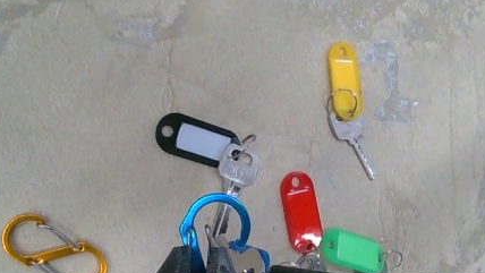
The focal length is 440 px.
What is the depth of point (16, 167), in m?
0.206
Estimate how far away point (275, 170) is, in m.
0.258
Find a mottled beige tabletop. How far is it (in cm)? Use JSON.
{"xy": [28, 43], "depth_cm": 20.8}
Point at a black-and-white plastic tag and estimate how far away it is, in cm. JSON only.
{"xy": [194, 139], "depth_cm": 23.7}
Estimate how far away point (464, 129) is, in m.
0.317
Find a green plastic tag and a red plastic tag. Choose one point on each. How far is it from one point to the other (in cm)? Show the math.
Green plastic tag: at (352, 250), depth ≈ 27.2 cm
Red plastic tag: at (299, 206), depth ≈ 26.1 cm
Offset in the image plane ≈ 4.5 cm
Depth offset = 27.2 - 26.1 = 1.1 cm
Total distance = √(offset in the image plane² + depth offset²) = √(4.5² + 1.1²) = 4.6 cm
